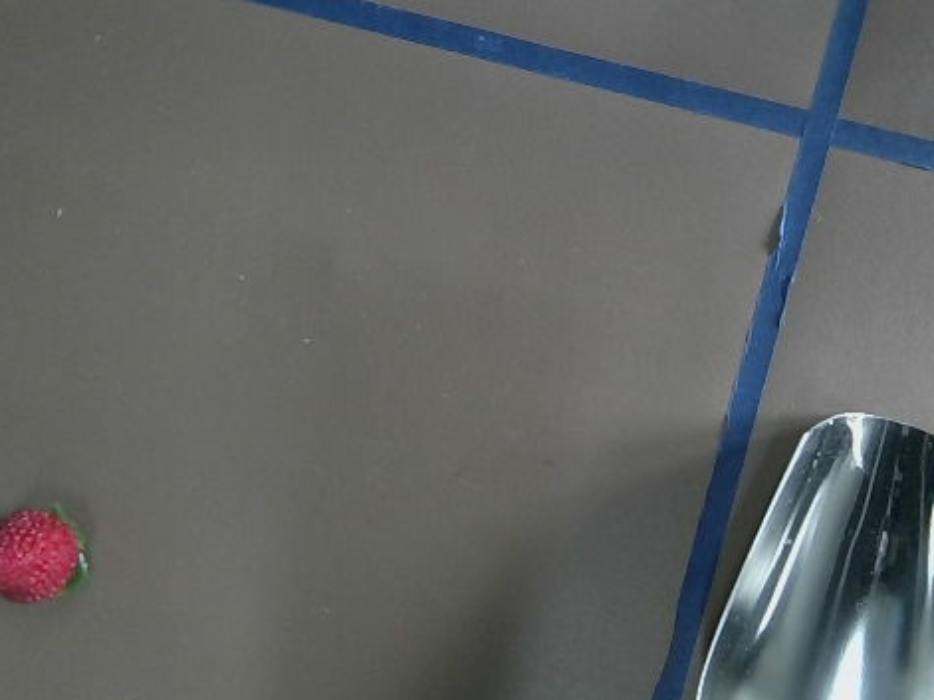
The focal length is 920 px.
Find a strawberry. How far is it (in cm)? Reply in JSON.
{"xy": [30, 556], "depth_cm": 31.1}
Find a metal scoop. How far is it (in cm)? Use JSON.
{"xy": [853, 657], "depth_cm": 30.4}
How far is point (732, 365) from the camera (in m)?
0.323
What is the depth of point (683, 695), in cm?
32.8
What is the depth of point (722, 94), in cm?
32.0
